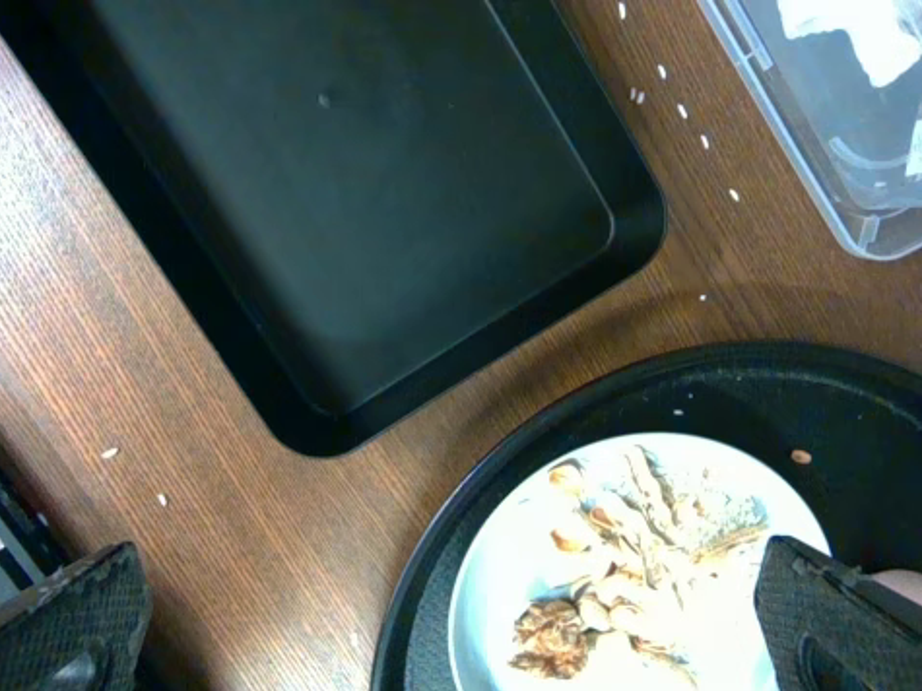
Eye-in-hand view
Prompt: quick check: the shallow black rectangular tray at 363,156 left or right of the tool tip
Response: left

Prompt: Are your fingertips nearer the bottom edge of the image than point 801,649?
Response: no

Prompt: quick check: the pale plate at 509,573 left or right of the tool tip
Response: right

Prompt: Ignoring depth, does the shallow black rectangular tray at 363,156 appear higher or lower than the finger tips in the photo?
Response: higher

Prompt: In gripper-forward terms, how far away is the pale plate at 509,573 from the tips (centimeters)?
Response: about 15.4 cm

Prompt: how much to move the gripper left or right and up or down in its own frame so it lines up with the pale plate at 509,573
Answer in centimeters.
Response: right 2.5 cm, then down 15.7 cm

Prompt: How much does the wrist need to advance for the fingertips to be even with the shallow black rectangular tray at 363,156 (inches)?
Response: about 8.8 in

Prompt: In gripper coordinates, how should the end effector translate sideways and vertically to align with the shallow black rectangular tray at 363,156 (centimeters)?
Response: left 4.2 cm, then up 2.6 cm

